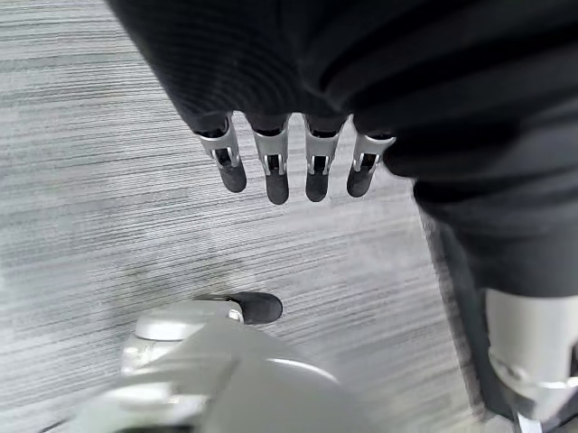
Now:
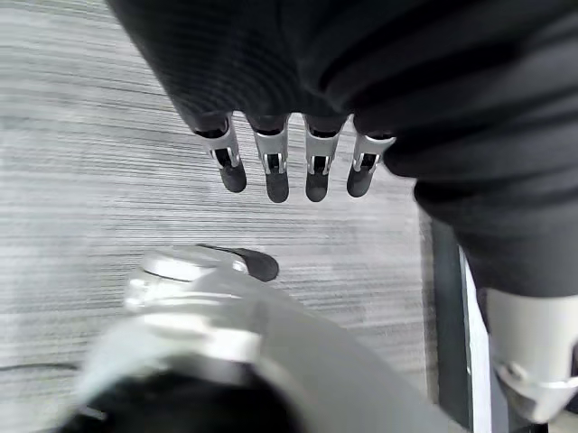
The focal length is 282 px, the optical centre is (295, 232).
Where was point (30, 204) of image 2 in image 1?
[34, 291]
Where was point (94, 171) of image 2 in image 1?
[86, 246]
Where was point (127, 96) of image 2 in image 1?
[102, 166]
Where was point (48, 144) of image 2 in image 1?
[38, 231]
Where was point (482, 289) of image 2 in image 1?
on the gripper
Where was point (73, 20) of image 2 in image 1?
[36, 106]
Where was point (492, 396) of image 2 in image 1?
hidden
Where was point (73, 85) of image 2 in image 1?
[50, 168]
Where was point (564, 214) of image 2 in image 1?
on the gripper
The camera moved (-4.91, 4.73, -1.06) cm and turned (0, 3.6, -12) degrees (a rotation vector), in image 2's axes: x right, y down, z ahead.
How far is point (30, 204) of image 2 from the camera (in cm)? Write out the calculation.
Same point in image 1: (34, 291)
Lens distortion: small
With the camera's turn undone = (34, 291) rotated by (0, -3.6, 12) degrees = (-8, 234)
Disparity in x = -8 - 30 = -38 px
Pixels from centre = -8 - 295 = -303 px
Depth = (focal length * move right - pixels from centre * move ahead) / disparity = (282 * (-4.91) - (-303) * (-1.06)) / (-38) = (-1384.62 - 321.18) / (-38) = -1705.8 / (-38) = 44.9 cm
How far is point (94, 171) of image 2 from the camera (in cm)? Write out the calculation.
Same point in image 1: (86, 246)
Lens distortion: small
With the camera's turn undone = (86, 246) rotated by (0, -3.6, 12) degrees = (59, 199)
Disparity in x = 59 - 94 = -35 px
Pixels from centre = 59 - 295 = -236 px
Depth = (focal length * move right - pixels from centre * move ahead) / disparity = (282 * (-4.91) - (-236) * (-1.06)) / (-35) = (-1384.62 - 250.16) / (-35) = -1634.78 / (-35) = 46.7 cm
